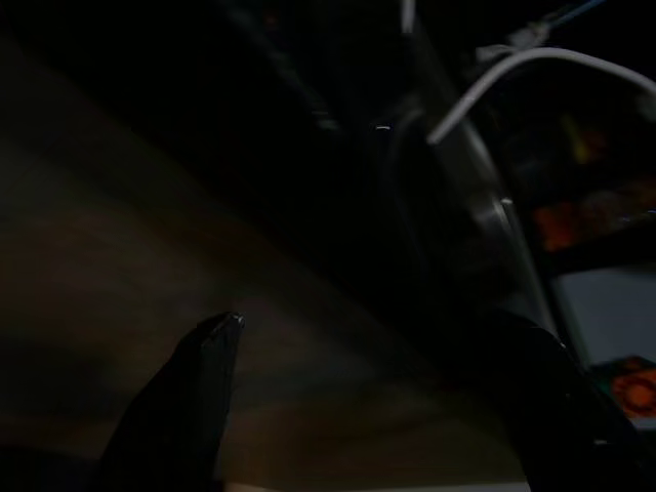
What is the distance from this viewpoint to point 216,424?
8.9 cm

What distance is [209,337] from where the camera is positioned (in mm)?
98

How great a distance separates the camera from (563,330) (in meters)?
0.691

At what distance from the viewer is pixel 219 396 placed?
0.309 ft

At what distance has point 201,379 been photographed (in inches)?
3.42

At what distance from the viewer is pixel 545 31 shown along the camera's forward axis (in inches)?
22.49

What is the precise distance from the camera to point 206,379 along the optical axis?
0.293ft

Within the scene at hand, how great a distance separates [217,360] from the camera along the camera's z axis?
9.6 cm

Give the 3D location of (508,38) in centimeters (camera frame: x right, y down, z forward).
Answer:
(25.2, -29.8, 58.9)

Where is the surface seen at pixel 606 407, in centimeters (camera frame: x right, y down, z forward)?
(4.6, 2.7, 7.0)

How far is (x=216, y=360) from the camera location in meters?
0.096
